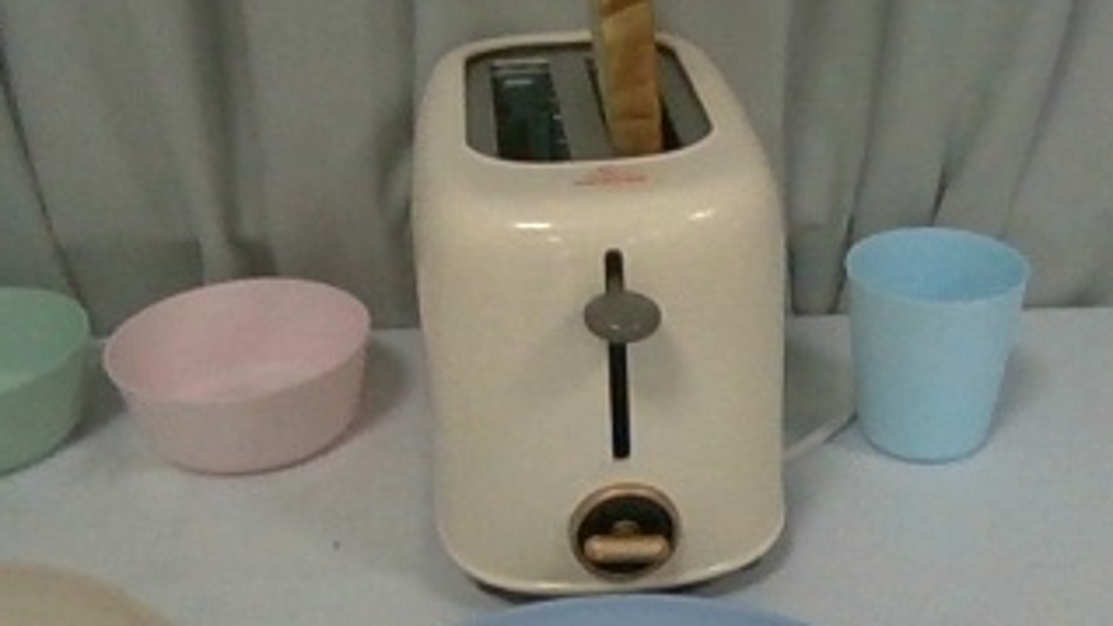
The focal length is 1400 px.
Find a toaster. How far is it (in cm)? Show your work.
Location: (603, 292)
Opposite edges: (421, 319), (781, 303)
Span in the image = sqrt((781 - 421)**2 + (319 - 303)**2) = 360 px
True span ~ 12.5 cm
Distance from the camera = focal length * true span / span in the image = 1400 * 12.5 / 360 = 48.6 cm
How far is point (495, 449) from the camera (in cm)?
48.7
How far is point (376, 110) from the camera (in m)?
0.64
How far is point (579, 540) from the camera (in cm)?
49.3
